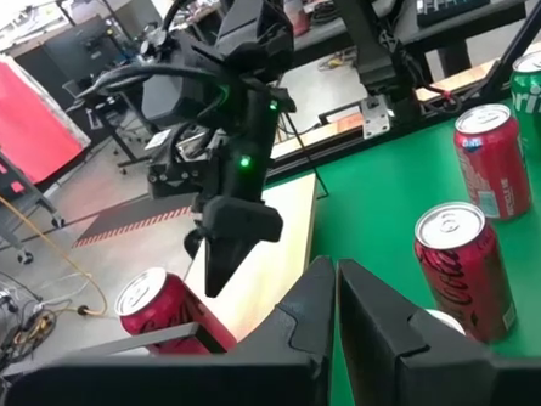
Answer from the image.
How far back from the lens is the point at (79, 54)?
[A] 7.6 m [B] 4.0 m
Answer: [B]
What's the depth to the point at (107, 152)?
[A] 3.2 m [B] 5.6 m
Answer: [B]
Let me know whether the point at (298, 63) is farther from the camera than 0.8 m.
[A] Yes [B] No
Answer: [A]
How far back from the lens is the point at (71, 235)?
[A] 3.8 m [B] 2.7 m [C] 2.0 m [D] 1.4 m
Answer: [A]
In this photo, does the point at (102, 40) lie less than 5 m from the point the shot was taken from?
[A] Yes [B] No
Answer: [A]
